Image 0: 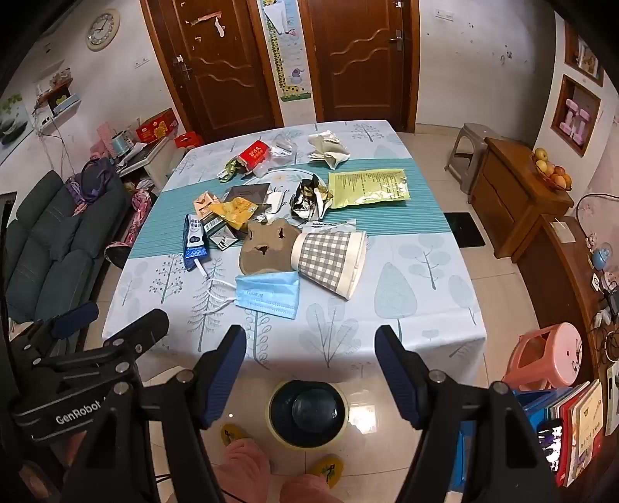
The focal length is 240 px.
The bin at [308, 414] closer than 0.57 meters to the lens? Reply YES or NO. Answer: NO
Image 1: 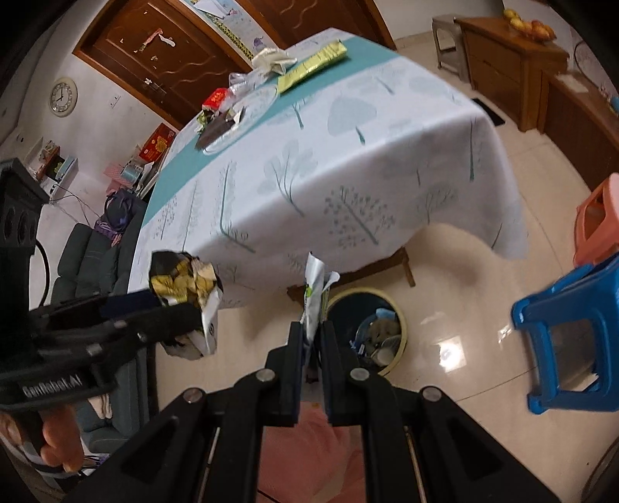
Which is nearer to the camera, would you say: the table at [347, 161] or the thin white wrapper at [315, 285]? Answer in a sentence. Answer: Pretty sure it's the thin white wrapper.
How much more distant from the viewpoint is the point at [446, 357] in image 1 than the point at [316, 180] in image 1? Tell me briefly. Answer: Estimated 0.406 meters.
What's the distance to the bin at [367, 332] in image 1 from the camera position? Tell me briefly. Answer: Approximately 0.742 meters.
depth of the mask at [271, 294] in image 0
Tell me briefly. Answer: Close to 0.309 meters.
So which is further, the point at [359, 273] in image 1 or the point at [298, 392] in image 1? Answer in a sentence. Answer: The point at [359, 273] in image 1 is the more distant one.
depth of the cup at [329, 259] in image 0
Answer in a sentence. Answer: The cup at [329, 259] in image 0 sits about 0.291 meters away.
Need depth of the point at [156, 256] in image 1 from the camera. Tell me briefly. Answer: Approximately 0.130 meters.
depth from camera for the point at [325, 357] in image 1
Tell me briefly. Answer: 0.092 meters.
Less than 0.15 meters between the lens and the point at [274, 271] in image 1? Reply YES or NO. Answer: NO
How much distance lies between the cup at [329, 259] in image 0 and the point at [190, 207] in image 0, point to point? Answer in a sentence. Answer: It's about 0.370 meters.
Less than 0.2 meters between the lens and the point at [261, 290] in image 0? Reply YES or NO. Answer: NO
